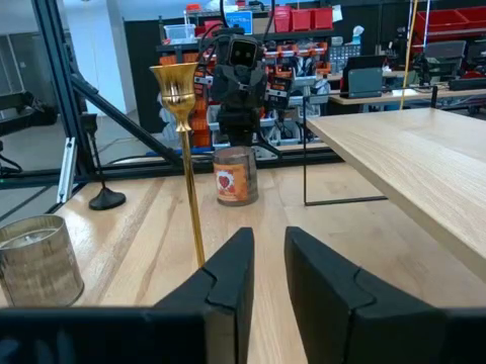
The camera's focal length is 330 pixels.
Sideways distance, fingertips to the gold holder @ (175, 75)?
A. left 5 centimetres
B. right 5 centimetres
A
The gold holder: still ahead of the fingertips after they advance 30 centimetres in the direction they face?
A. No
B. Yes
A
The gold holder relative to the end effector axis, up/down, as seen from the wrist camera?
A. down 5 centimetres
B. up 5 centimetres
B
